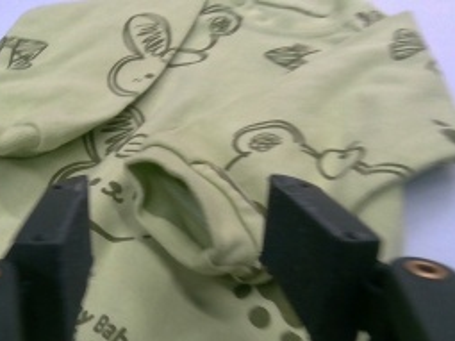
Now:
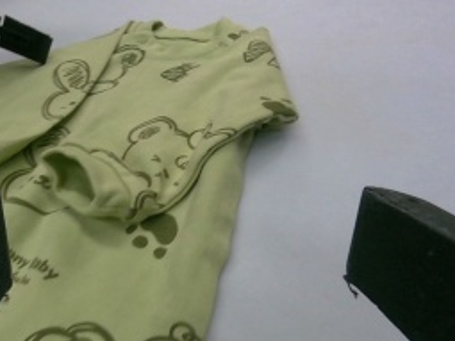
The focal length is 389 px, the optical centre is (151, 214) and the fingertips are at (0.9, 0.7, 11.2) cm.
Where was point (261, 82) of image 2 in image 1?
[424, 94]
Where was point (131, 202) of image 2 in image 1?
[256, 259]
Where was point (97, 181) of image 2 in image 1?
[215, 221]
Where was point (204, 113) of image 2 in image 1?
[339, 125]
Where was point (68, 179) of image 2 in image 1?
[153, 197]
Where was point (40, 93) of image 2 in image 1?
[106, 54]
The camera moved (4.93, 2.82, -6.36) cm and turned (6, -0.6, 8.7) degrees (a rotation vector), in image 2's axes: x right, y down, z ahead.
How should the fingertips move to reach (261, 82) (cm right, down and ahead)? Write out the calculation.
In image 1: (424, 94)
Lens distortion: small
Corrected for the turn = (424, 94) rotated by (-6, 0.6, -8.7) degrees = (404, 98)
Parallax in x = 404 - 261 = 143 px
Pixels from centre = 404 - 151 = 253 px
Depth = (focal length · move right - pixels from centre · move ahead) / parallax = (389 · 4.93 - 253 · (-6.36)) / 143 = (1917.77 - (-1609.08)) / 143 = 3526.85 / 143 = 24.7 cm
Right of the camera = (x - centre x) · depth / focal length = (261 - 151) · 24.7 / 389 = 7.0 cm
Down from the camera = (y - centre y) · depth / focal length = (82 - 214) · 24.7 / 389 = -8.4 cm
From the fingertips = (right, down, depth) - fingertips = (7.0, -8.4, 24.7) - (0.9, 0.7, 11.2) = (6.1, -9.1, 13.5) cm
Between the fingers? no
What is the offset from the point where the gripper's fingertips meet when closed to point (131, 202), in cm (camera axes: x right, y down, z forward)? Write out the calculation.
In image 1: (256, 259)
Lens distortion: small
Corrected for the turn = (256, 259) rotated by (-6, 0.6, -8.7) degrees = (271, 284)
Parallax in x = 271 - 131 = 140 px
Pixels from centre = 271 - 151 = 120 px
Depth = (focal length · move right - pixels from centre · move ahead) / parallax = (389 · 4.93 - 120 · (-6.36)) / 140 = (1917.77 - (-763.2)) / 140 = 2680.97 / 140 = 19.1 cm
Right of the camera = (x - centre x) · depth / focal length = (131 - 151) · 19.1 / 389 = -1.0 cm
Down from the camera = (y - centre y) · depth / focal length = (202 - 214) · 19.1 / 389 = -0.6 cm
From the fingertips = (right, down, depth) - fingertips = (-1.0, -0.6, 19.1) - (0.9, 0.7, 11.2) = (-1.9, -1.3, 7.9) cm
Between the fingers? no
